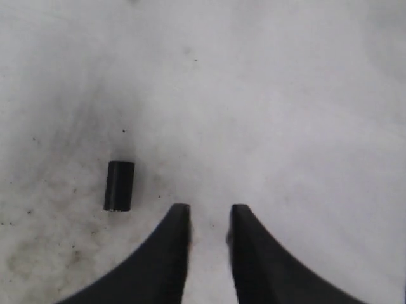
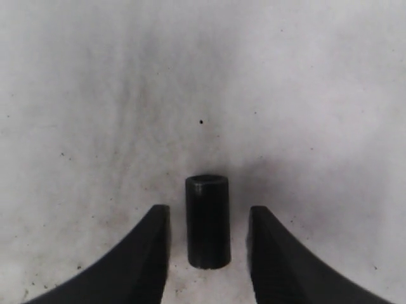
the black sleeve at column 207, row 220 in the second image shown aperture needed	1.7 cm
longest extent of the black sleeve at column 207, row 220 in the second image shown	3.7 cm
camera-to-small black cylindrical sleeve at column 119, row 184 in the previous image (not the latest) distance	21.2 cm
